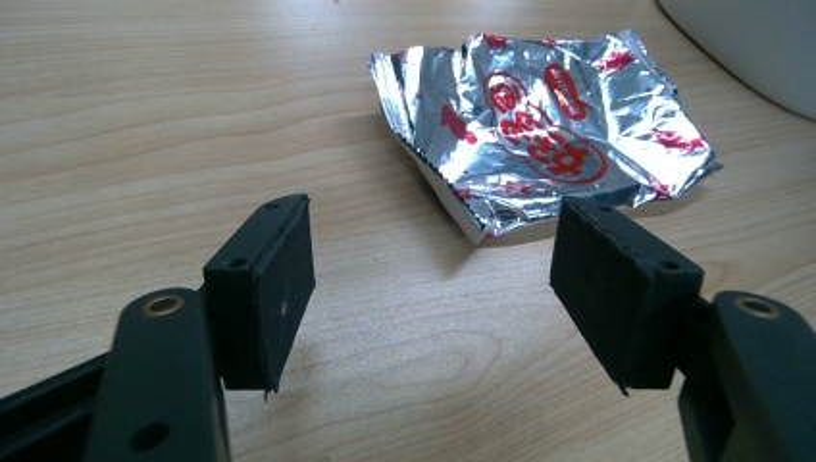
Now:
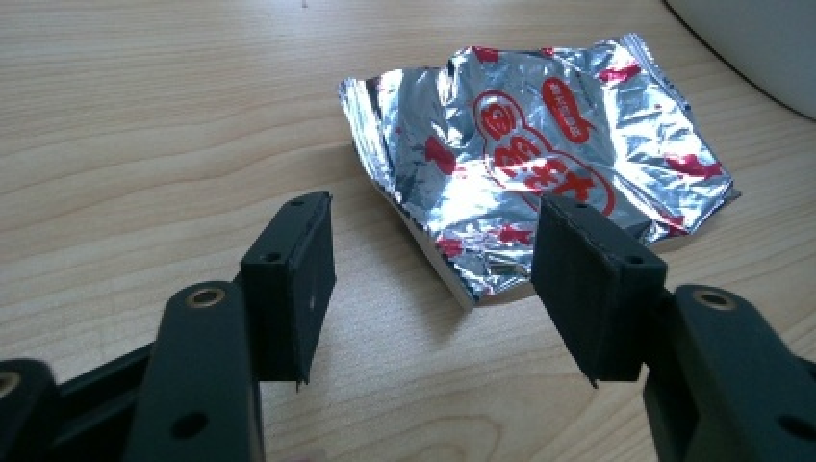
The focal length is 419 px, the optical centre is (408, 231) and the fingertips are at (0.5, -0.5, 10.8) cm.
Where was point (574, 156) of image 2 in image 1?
[572, 131]
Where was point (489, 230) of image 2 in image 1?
[495, 183]
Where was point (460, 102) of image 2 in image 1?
[472, 80]
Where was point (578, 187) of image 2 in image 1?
[575, 155]
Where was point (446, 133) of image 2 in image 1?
[459, 104]
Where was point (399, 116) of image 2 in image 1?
[419, 86]
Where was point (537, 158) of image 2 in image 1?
[539, 130]
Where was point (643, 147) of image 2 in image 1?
[635, 125]
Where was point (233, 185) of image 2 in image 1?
[275, 140]
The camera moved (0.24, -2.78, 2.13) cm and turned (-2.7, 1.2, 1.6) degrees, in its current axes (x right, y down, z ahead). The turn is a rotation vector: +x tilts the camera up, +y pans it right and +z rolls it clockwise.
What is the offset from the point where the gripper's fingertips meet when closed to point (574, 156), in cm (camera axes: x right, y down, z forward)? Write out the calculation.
Same point in image 1: (572, 131)
Lens distortion: small
Corrected for the turn = (572, 131) rotated by (2.7, -1.2, -1.6) degrees = (561, 106)
Disparity in y = 106 − 156 = -50 px
Pixels from centre = 106 − 231 = -125 px
Depth = (focal length × move down − pixels from centre × move ahead) ÷ disparity = (419 × (-2.78) − (-125) × 2.13) ÷ (-50) = (-1164.82 − (-266.25)) ÷ (-50) = -898.57 ÷ (-50) = 18.0 cm
Right of the camera = (x − centre x) × depth ÷ focal length = (574 − 408) × 18.0 ÷ 419 = 7.1 cm
Down from the camera = (y − centre y) × depth ÷ focal length = (156 − 231) × 18.0 ÷ 419 = -3.2 cm
From the fingertips = (right, down, depth) − fingertips = (7.1, -3.2, 18.0) − (0.5, -0.5, 10.8) = (6.6, -2.7, 7.2) cm
Between the fingers? no
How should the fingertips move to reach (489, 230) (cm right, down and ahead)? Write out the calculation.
Same point in image 1: (495, 183)
Lens distortion: small
Corrected for the turn = (495, 183) rotated by (2.7, -1.2, -1.6) degrees = (485, 161)
Disparity in y = 161 − 230 = -69 px
Pixels from centre = 161 − 231 = -70 px
Depth = (focal length × move down − pixels from centre × move ahead) ÷ disparity = (419 × (-2.78) − (-70) × 2.13) ÷ (-69) = (-1164.82 − (-149.1)) ÷ (-69) = -1015.72 ÷ (-69) = 14.7 cm
Right of the camera = (x − centre x) × depth ÷ focal length = (489 − 408) × 14.7 ÷ 419 = 2.8 cm
Down from the camera = (y − centre y) × depth ÷ focal length = (230 − 231) × 14.7 ÷ 419 = 0.0 cm
From the fingertips = (right, down, depth) − fingertips = (2.8, 0.0, 14.7) − (0.5, -0.5, 10.8) = (2.3, 0.5, 3.9) cm
Between the fingers? no
